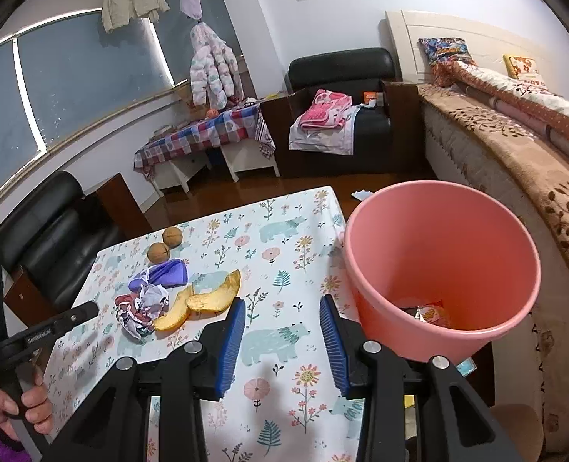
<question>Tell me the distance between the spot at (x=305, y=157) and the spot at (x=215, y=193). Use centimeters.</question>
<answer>About 74.8 centimeters</answer>
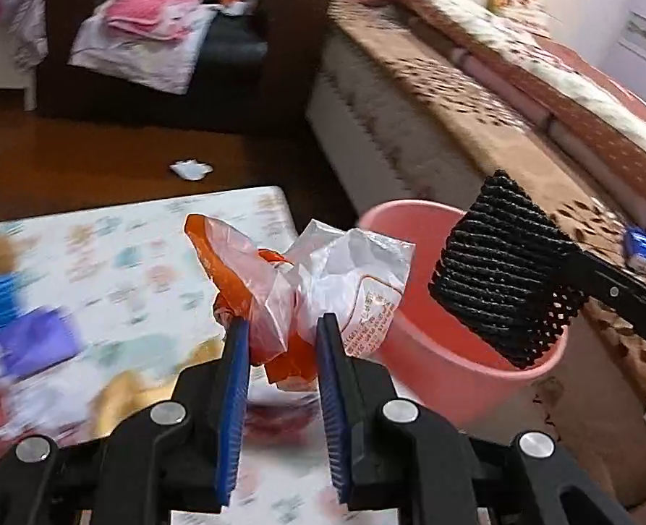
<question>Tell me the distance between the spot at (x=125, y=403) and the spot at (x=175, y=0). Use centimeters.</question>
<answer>About 132.4 centimeters</answer>
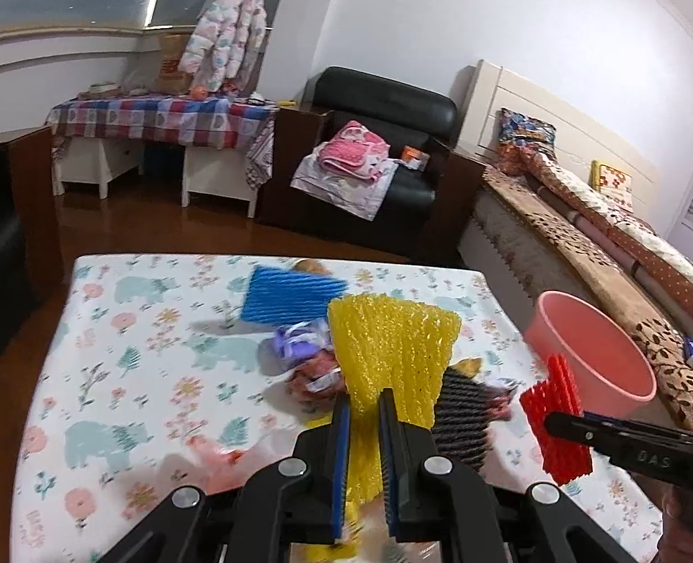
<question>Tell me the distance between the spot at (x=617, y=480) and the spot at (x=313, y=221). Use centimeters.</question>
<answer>About 143.4 centimeters</answer>
